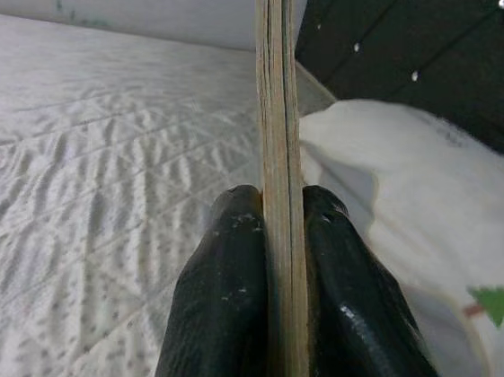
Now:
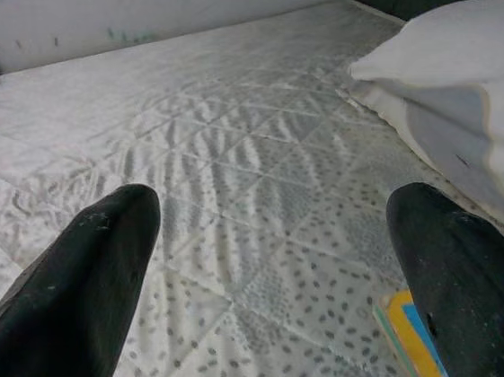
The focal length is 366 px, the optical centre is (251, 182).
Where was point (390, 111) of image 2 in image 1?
[308, 170]
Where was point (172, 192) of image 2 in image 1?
[103, 189]
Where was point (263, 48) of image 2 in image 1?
[211, 76]
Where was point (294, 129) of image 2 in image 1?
[225, 161]
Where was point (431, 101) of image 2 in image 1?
[340, 174]
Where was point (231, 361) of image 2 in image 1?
[138, 354]
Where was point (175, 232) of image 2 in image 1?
[101, 228]
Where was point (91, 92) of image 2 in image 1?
[25, 60]
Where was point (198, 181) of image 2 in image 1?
[130, 185]
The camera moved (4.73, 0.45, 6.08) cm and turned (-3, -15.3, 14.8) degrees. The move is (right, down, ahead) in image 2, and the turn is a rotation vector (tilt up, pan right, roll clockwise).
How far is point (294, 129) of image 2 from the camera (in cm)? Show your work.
In image 1: (225, 161)
Lens distortion: small
Corrected for the turn = (225, 161) rotated by (3, 15.3, -14.8) degrees = (316, 136)
Shift in x = 316 - 294 = 22 px
Pixels from centre = 316 - 251 = 65 px
Depth = (focal length · move right - pixels from centre · move ahead) / shift = (366 · 4.73 - 65 · 6.08) / 22 = (1731.18 - 395.2) / 22 = 1335.98 / 22 = 60.7 cm
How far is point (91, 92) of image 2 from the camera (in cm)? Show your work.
In image 1: (25, 60)
Lens distortion: small
Corrected for the turn = (25, 60) rotated by (3, 15.3, -14.8) degrees = (118, 99)
Shift in x = 118 - 91 = 27 px
Pixels from centre = 118 - 251 = -133 px
Depth = (focal length · move right - pixels from centre · move ahead) / shift = (366 · 4.73 - (-133) · 6.08) / 27 = (1731.18 - (-808.64)) / 27 = 2539.82 / 27 = 94.1 cm
